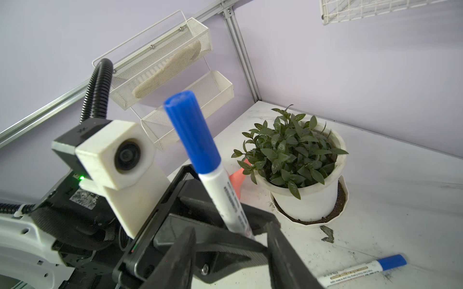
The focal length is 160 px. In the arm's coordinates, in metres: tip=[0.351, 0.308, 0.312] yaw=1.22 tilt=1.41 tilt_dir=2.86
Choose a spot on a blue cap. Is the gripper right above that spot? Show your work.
Blue cap: pixel (182, 108)
Going straight down, the gripper lands at: (234, 241)
Offset right in the image ≈ 0.011 m (measured parallel to the ground, though from here the point appears left of the landing spot)
Offset up in the image ≈ 0.015 m
Image right, in the arm's axes = (cos(yaw), sin(yaw)) = (cos(1.22), sin(1.22)) = (0.344, 0.939)
Image up, in the arm's axes = (-sin(yaw), cos(yaw)) = (-0.939, 0.344)
Move = offset right × image right + offset up × image up = 0.011 × (0.344, 0.939) + 0.015 × (-0.939, 0.344) = (-0.010, 0.015) m
New position = tip + move = (0.351, 0.308) + (-0.010, 0.015) = (0.341, 0.323) m
Length of the move = √((-0.010)² + 0.015²) = 0.018 m
Lined up (within 0.02 m)? 0.018 < 0.02, so yes
